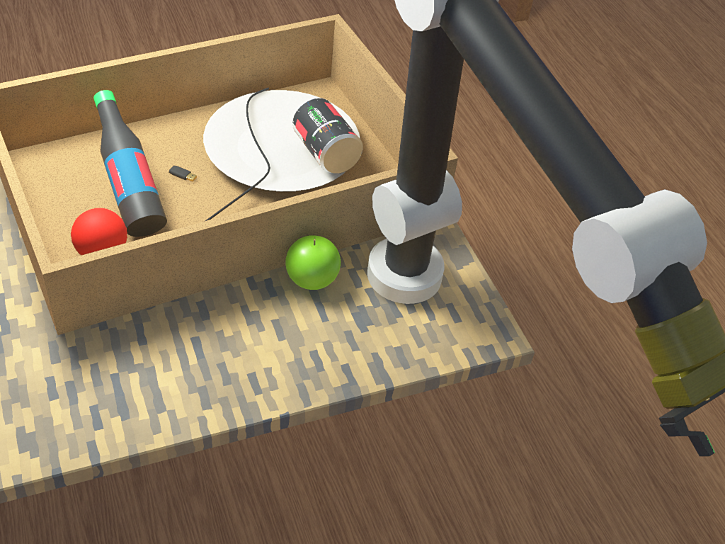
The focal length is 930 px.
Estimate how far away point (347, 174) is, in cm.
149.7
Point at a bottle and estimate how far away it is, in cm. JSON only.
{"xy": [128, 171], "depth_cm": 134.1}
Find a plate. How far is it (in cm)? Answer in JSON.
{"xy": [272, 138], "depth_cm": 153.5}
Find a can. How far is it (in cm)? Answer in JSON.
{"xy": [327, 135], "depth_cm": 141.7}
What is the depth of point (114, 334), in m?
1.246
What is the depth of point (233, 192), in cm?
144.7
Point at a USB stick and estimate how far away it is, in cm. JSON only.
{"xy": [182, 173], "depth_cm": 145.3}
